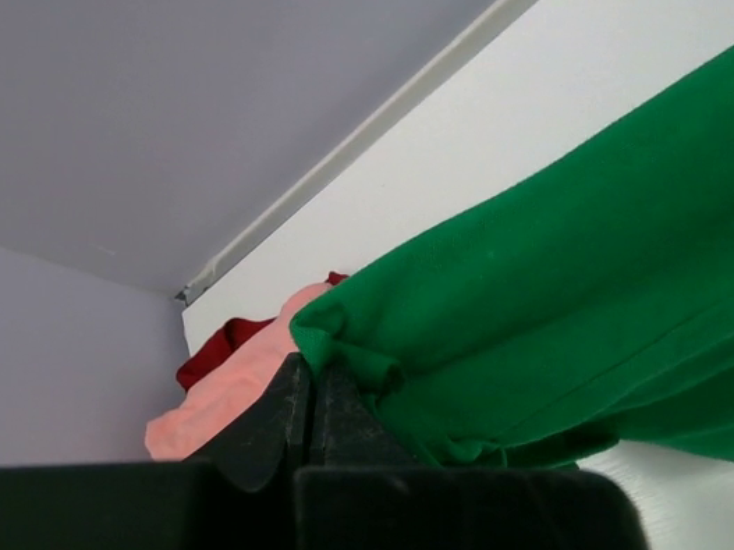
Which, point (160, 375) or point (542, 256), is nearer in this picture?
point (542, 256)

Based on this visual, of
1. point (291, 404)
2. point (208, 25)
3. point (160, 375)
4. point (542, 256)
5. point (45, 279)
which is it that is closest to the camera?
point (291, 404)

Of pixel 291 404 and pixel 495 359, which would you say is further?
pixel 495 359

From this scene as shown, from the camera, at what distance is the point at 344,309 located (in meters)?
0.138

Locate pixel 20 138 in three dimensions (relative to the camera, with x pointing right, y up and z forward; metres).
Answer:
(-0.293, 0.115, 0.451)

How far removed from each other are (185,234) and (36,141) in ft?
0.612

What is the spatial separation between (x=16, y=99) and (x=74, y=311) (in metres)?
0.226

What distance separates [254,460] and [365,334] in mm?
68

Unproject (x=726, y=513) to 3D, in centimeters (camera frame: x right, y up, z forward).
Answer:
(19.8, -13.1, 29.9)

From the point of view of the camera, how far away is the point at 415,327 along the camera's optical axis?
140mm

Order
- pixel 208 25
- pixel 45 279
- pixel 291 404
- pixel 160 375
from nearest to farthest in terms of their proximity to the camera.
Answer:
pixel 291 404 → pixel 208 25 → pixel 45 279 → pixel 160 375

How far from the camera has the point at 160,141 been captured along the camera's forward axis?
50.4 centimetres

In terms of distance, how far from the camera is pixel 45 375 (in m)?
0.492

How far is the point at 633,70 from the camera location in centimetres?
41.1

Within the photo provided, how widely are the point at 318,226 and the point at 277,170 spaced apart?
0.083 m

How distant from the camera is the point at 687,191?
143mm

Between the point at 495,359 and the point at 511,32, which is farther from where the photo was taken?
the point at 511,32

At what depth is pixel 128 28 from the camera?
41.5cm

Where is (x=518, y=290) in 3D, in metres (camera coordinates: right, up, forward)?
(0.040, -0.004, 0.144)

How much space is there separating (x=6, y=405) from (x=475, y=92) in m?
0.490

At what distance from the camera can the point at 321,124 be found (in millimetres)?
555

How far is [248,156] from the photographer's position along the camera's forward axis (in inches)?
21.89

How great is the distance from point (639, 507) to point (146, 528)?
363 millimetres
